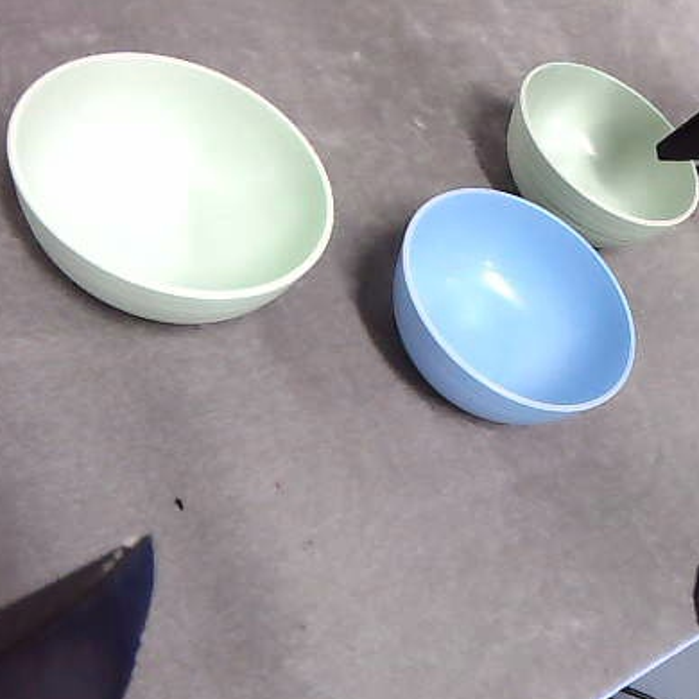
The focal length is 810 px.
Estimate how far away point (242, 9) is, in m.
0.517
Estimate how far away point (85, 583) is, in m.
0.111
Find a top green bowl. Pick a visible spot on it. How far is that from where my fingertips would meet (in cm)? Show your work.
Where the fingertips would meet: at (430, 561), depth: about 13.3 cm
Top green bowl: at (172, 190), depth: about 40.7 cm
Ahead = object depth - fingertip depth = 40.7 - 13.3 = 27.4 cm
Right of the fingertips: about -12.9 cm
Down from the fingertips: about -13.0 cm
Distance = sqrt(ahead^2 + right^2 + down^2) = sqrt(27.4^2 + (-12.9)^2 + (-13.0)^2) = 33.0 cm
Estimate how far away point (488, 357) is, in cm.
45.6
